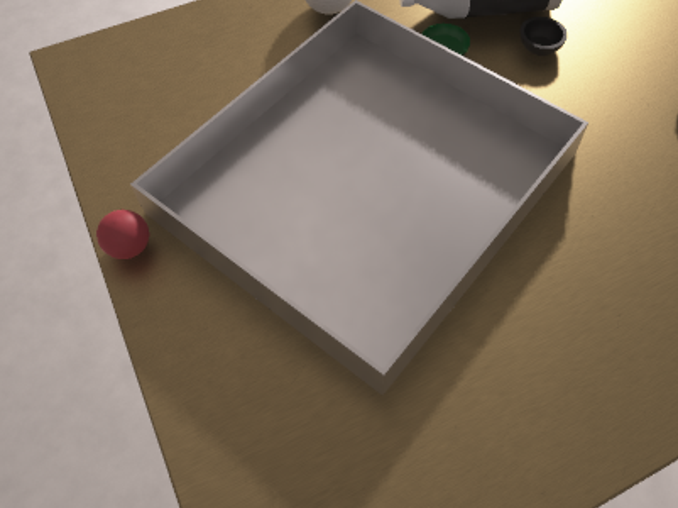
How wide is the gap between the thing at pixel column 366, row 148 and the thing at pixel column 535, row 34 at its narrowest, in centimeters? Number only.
8
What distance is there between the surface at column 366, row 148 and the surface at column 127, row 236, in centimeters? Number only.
24
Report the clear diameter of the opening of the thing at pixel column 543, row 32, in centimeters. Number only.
4
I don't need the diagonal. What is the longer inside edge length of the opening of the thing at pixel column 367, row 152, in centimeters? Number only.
30
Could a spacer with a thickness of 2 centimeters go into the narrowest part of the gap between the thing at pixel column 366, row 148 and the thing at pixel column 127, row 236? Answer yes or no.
no
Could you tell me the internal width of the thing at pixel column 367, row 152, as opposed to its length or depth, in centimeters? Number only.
27
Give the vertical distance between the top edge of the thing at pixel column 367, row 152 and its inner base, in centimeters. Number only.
4
